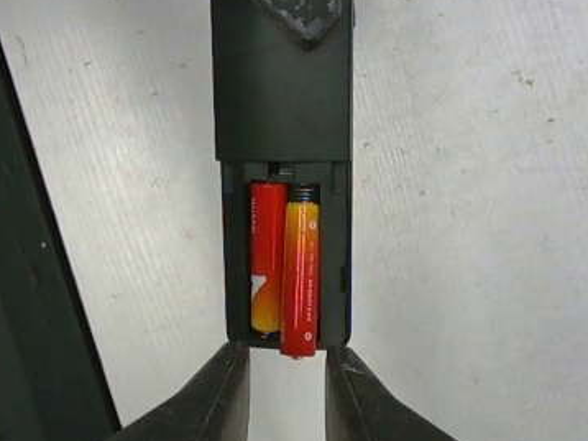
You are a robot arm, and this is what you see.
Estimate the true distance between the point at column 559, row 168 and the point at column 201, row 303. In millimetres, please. Roughly 207 millimetres.
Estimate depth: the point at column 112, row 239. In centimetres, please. Roughly 35.3 centimetres.
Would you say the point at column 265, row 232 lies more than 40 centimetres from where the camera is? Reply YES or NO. NO.
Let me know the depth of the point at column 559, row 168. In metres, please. Roughly 0.351 metres.
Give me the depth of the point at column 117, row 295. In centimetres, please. Roughly 35.1 centimetres.
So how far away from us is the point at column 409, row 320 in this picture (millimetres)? Roughly 348 millimetres.
